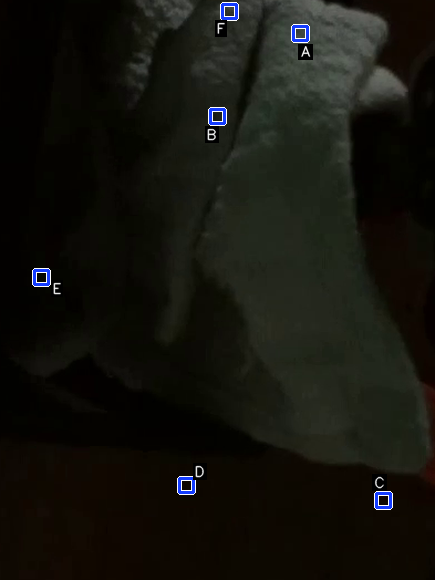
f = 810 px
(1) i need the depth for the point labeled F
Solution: 17.9 cm
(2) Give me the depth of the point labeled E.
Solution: 21.8 cm
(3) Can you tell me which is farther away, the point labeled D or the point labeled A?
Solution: The point labeled D
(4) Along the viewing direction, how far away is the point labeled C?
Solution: 39.0 cm
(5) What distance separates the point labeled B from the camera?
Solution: 17.7 cm
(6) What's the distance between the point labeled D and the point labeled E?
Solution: 15.2 cm
